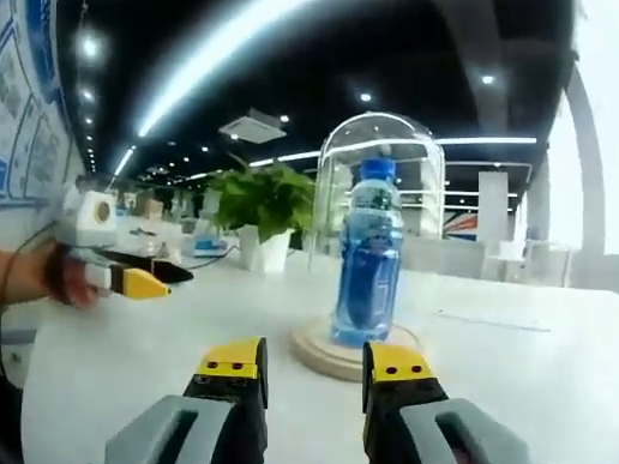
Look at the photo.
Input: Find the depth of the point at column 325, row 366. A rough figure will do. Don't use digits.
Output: Two hundred twenty-three millimetres
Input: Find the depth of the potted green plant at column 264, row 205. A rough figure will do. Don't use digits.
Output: Six hundred thirty-six millimetres
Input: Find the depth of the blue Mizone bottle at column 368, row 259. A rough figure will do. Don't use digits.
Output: Two hundred fifty-three millimetres
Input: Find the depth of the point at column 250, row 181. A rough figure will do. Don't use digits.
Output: Six hundred four millimetres
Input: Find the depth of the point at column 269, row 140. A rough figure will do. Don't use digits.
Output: Four thousand seven hundred fifty-eight millimetres
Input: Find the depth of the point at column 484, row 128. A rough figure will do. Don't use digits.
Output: Two thousand nine hundred eighty-six millimetres
